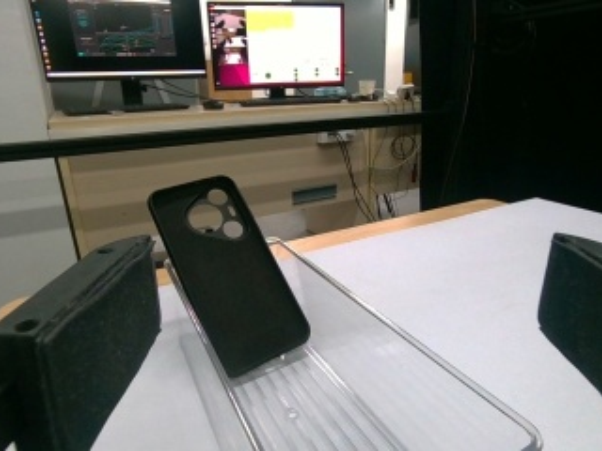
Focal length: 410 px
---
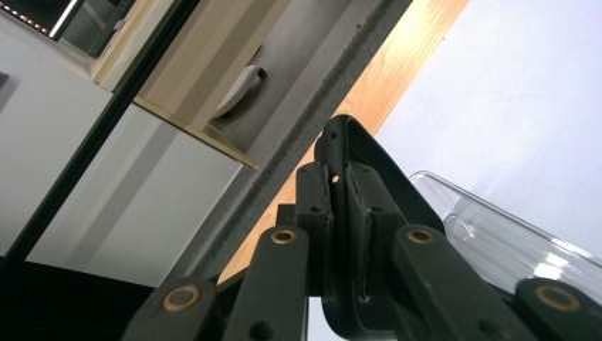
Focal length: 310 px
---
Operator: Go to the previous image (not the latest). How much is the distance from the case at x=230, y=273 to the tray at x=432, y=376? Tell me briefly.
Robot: About 0.18 m, straight-line.
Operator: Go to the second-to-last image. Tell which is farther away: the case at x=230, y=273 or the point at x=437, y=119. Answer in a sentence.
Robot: I'd go with the point at x=437, y=119.
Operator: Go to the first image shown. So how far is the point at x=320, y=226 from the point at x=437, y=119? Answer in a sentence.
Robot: It's about 0.91 m.
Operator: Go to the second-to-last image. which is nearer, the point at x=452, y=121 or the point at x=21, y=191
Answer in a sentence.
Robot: I'd say the point at x=21, y=191.
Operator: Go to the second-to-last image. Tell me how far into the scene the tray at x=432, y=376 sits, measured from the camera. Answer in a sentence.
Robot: It's about 0.20 m away.
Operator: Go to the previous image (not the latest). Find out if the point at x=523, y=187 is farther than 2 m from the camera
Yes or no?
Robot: No.
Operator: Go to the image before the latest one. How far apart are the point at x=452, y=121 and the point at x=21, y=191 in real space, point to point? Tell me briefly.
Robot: roughly 1.44 m
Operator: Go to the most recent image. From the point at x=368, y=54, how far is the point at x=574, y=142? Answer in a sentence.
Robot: They're about 1.23 m apart.
